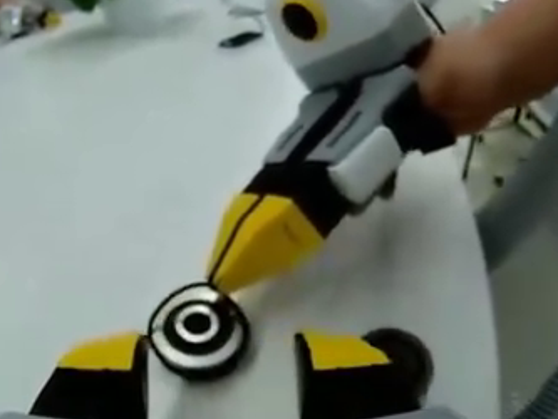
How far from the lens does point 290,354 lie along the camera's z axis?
0.17m

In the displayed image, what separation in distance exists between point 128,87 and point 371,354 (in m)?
0.43

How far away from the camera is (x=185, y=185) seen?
262mm

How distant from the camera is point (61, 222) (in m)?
0.22

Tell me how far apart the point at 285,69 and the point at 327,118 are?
331mm

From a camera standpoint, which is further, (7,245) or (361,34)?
(7,245)

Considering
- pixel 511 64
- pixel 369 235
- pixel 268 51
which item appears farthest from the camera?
pixel 268 51

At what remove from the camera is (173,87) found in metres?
0.41

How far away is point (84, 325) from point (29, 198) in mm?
136

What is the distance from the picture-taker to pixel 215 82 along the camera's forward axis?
0.43 metres

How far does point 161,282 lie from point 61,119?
0.27 meters

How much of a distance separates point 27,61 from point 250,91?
1.616ft

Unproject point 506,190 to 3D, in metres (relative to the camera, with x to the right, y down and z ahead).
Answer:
(0.188, -0.010, 0.248)

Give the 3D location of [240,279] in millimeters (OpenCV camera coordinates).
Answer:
(-16, 31, 154)

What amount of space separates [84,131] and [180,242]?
195 mm

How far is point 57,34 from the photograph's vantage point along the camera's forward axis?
2.333 ft

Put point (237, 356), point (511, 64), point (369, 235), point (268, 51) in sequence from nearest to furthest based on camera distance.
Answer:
point (237, 356) < point (511, 64) < point (369, 235) < point (268, 51)

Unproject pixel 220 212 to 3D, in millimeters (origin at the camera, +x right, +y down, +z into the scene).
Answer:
(-40, 2, 242)

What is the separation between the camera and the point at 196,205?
0.804ft

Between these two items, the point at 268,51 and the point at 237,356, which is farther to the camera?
the point at 268,51

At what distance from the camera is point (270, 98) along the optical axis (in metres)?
0.40

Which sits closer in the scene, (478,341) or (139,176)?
(478,341)

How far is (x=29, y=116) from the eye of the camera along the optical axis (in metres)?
0.34
